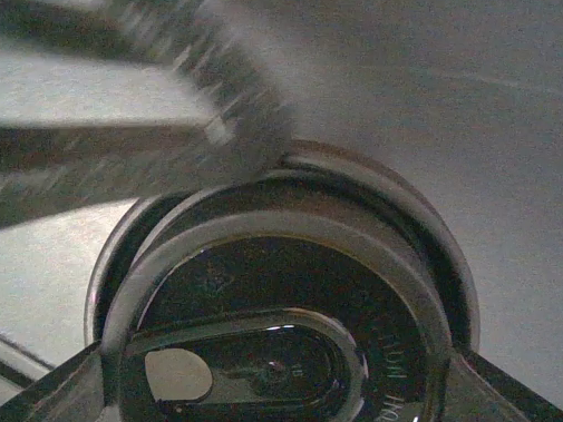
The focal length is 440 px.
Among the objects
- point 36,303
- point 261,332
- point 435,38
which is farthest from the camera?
point 36,303

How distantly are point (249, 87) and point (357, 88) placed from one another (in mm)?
116

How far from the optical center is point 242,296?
0.272 ft

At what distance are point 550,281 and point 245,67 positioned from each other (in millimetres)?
181

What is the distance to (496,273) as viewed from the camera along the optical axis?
0.191m

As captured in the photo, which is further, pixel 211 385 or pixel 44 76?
pixel 44 76

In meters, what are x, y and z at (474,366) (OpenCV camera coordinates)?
(0.033, 0.027, 0.076)

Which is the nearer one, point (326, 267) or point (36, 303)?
point (326, 267)

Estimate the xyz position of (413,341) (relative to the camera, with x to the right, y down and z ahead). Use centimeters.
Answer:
(2.4, 2.4, 8.2)

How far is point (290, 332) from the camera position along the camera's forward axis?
0.084 metres

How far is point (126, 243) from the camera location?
93 millimetres

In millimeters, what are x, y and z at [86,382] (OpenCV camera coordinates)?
(-34, 30, 73)

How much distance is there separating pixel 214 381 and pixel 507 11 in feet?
0.559

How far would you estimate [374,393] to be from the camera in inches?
3.34

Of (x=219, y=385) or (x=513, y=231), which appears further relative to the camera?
(x=513, y=231)

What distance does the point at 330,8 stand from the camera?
170 mm

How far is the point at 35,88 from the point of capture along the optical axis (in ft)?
0.583

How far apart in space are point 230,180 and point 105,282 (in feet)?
0.129

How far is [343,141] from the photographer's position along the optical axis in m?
0.181

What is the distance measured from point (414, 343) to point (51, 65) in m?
0.175

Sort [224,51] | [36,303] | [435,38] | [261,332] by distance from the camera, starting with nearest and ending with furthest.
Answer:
[224,51]
[261,332]
[435,38]
[36,303]

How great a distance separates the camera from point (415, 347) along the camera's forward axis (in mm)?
82

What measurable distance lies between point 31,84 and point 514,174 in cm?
20.4
